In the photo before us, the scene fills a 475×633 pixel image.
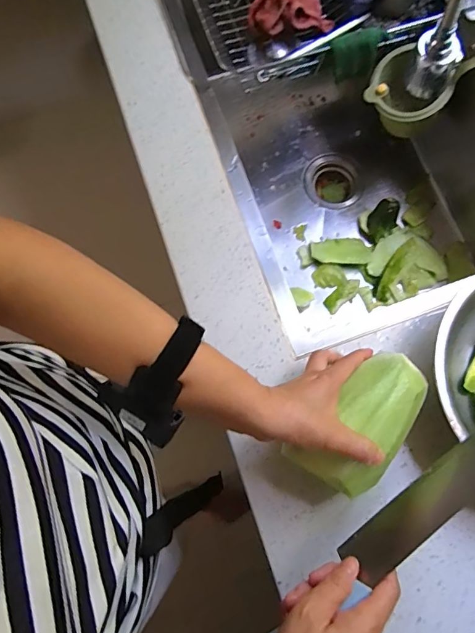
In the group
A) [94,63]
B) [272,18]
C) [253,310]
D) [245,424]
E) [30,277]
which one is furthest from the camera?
[94,63]

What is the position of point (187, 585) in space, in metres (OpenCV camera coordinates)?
(-0.075, 0.431, 0.709)

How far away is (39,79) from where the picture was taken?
155.4 cm

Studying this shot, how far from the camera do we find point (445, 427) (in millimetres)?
444

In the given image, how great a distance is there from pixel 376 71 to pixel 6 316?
24.26 inches

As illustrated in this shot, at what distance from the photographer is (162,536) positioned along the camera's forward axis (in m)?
0.408

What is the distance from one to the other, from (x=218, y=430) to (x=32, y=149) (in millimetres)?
1142

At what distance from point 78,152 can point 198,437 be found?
1056 millimetres

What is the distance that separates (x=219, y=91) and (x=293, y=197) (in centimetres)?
25.8

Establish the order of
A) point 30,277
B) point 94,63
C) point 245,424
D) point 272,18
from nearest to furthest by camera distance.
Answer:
point 30,277, point 245,424, point 272,18, point 94,63

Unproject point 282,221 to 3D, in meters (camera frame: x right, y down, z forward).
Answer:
(0.084, -0.164, 0.776)

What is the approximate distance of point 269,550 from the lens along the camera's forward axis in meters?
0.439

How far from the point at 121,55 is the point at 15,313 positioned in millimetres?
464

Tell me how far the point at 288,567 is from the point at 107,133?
153.1cm

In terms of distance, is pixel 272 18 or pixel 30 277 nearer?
pixel 30 277

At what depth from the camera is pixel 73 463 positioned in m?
0.315

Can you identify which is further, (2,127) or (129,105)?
(2,127)

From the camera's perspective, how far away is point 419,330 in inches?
18.88

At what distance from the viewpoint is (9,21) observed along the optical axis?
1.523 m

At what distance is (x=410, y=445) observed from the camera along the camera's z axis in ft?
1.493

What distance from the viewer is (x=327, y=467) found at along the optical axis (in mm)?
374

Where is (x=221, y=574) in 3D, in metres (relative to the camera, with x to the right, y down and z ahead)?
(-0.021, 0.420, 0.716)

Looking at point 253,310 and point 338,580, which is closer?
point 338,580
